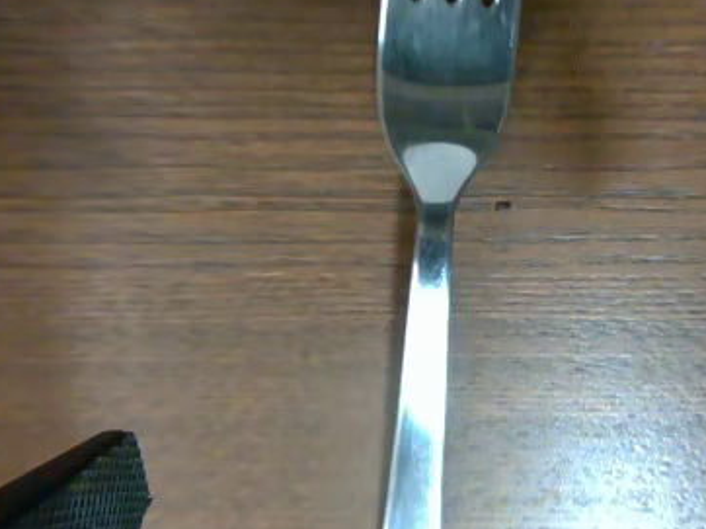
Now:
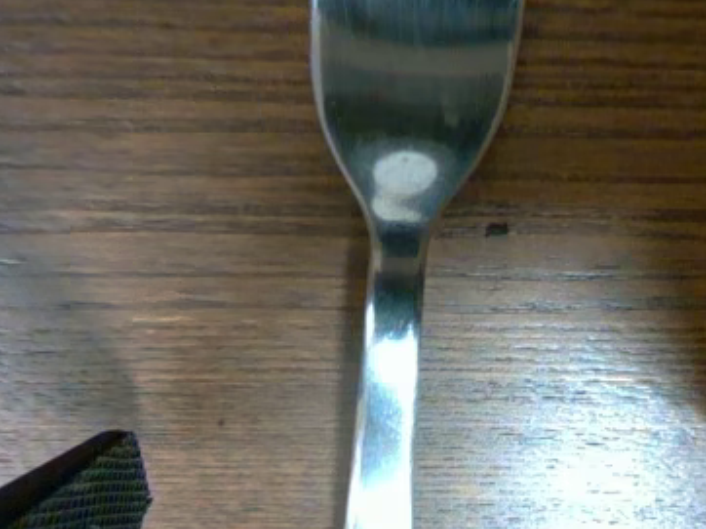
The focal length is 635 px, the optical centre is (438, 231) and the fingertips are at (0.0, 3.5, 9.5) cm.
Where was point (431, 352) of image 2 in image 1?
[458, 298]
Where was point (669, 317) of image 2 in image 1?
[629, 269]
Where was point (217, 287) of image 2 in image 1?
[306, 251]
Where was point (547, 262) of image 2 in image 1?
[539, 229]
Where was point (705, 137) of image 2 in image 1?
[645, 138]
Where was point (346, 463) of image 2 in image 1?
[395, 388]
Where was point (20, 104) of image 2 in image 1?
[182, 123]
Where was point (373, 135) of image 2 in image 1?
[418, 141]
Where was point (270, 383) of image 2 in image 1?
[340, 323]
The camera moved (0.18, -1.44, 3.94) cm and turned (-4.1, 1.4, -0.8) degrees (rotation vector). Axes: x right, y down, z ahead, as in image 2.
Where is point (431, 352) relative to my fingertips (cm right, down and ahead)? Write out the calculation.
Match in image 1: (458, 298)
Lens distortion: small
With the camera's turn undone = (458, 298) rotated by (4.1, -1.4, 0.8) degrees = (442, 252)
Disparity in y = 252 - 352 = -100 px
Pixels from centre = 252 - 231 = 21 px
Depth = (focal length * move down - pixels from centre * move ahead) / disparity = (635 * (-1.44) - 21 * 3.94) / (-100) = (-914.4 - 82.74) / (-100) = -997.14 / (-100) = 10.0 cm
Right of the camera = (x - centre x) * depth / focal length = (431 - 438) * 10.0 / 635 = -0.1 cm
Down from the camera = (y - centre y) * depth / focal length = (352 - 231) * 10.0 / 635 = 1.9 cm
From the fingertips = (right, down, depth) - fingertips = (-0.1, 1.9, 10.0) - (0.0, 3.5, 9.5) = (-0.1, -1.6, 0.5) cm
Would the fingertips close on that exact spot? maybe
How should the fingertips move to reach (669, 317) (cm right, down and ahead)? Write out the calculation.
Match in image 1: (629, 269)
Lens distortion: small
With the camera's turn undone = (629, 269) rotated by (4.1, -1.4, 0.8) degrees = (612, 226)
Disparity in y = 226 - 317 = -91 px
Pixels from centre = 226 - 231 = -5 px
Depth = (focal length * move down - pixels from centre * move ahead) / disparity = (635 * (-1.44) - (-5) * 3.94) / (-91) = (-914.4 - (-19.7)) / (-91) = -894.7 / (-91) = 9.8 cm
Right of the camera = (x - centre x) * depth / focal length = (669 - 438) * 9.8 / 635 = 3.6 cm
Down from the camera = (y - centre y) * depth / focal length = (317 - 231) * 9.8 / 635 = 1.3 cm
From the fingertips = (right, down, depth) - fingertips = (3.6, 1.3, 9.8) - (0.0, 3.5, 9.5) = (3.6, -2.2, 0.3) cm
Would the fingertips close on that exact spot? no
